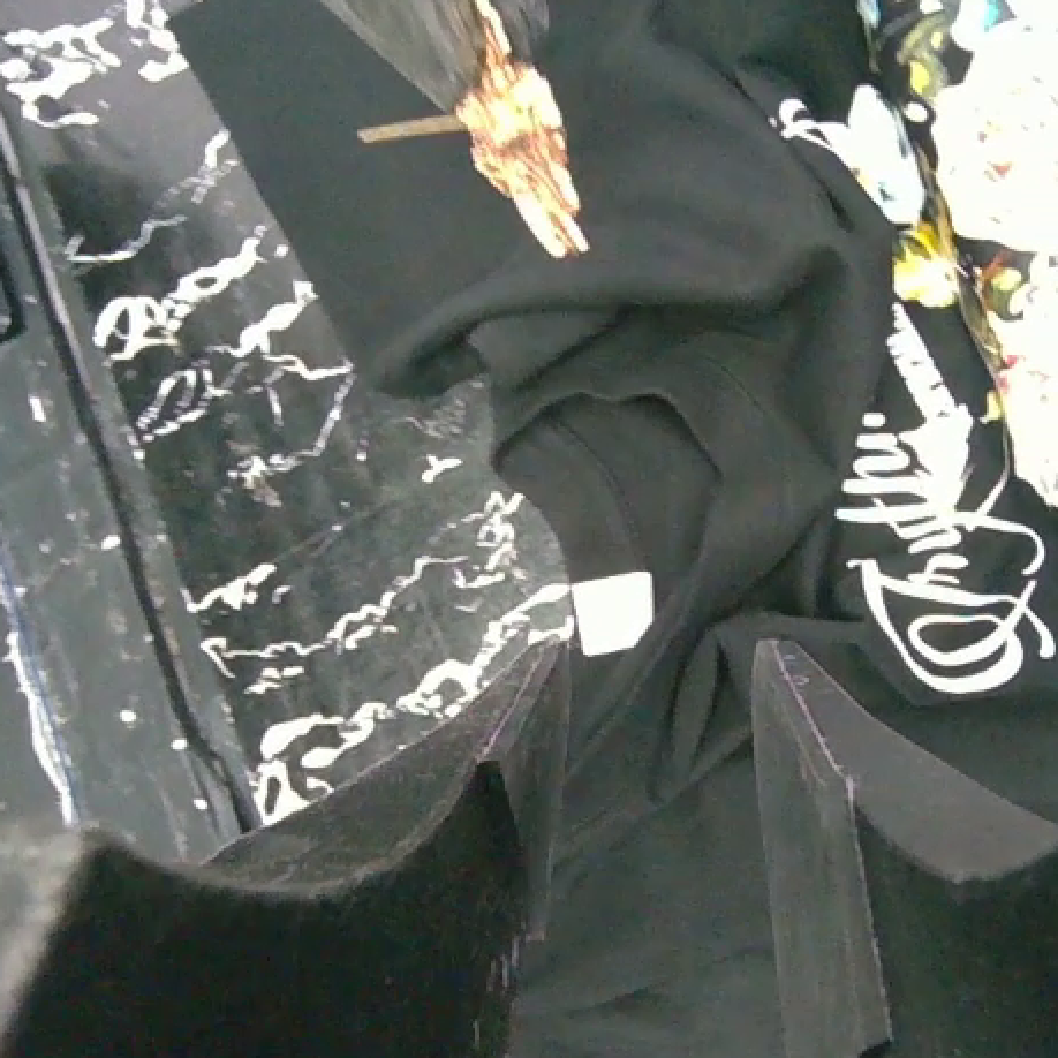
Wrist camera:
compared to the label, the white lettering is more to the right in this shot.
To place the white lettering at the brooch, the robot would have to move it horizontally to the left in the image.
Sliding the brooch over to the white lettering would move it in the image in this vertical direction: down.
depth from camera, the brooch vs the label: closer
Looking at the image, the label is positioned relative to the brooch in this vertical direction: down.
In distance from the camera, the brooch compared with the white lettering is closer.
